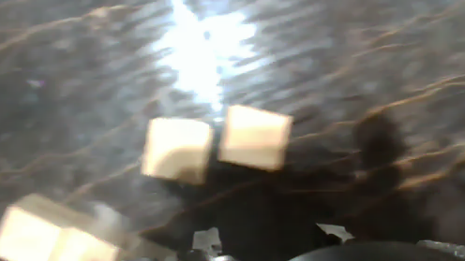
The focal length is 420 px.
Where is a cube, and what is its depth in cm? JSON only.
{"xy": [254, 140], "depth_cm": 23.6}
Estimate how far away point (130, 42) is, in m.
0.234
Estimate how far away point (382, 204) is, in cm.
23.7
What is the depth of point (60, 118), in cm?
23.6
